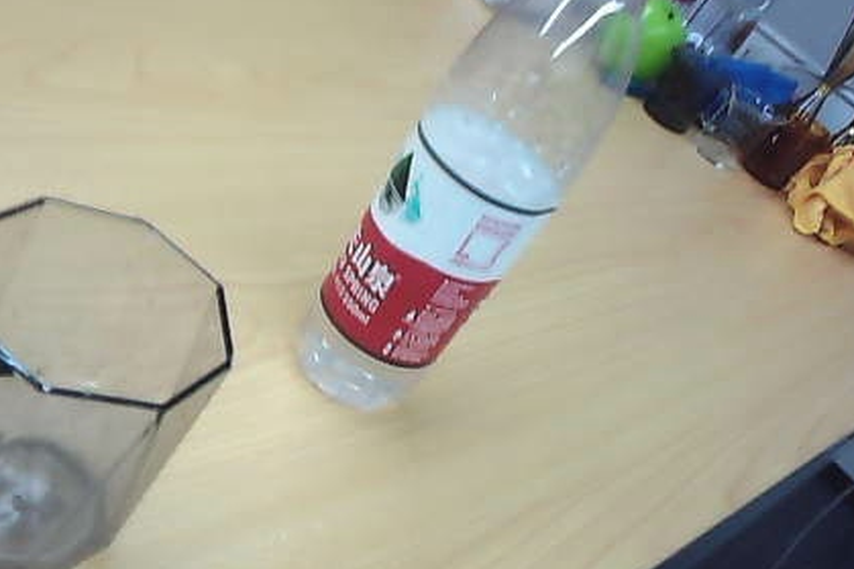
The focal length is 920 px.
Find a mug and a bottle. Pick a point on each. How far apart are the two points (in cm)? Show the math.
Mug: at (78, 351), depth ≈ 30.1 cm
Bottle: at (522, 107), depth ≈ 34.3 cm
Gap across the image ≈ 18.0 cm
Depth gap = 34.3 - 30.1 = 4.2 cm
Straight-line distance = √(gap across the image² + depth gap²) = √(18.0² + 4.2²) = 18.5 cm
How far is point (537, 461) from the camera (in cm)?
47.6
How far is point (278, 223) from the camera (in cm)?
52.3
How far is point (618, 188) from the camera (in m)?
0.783
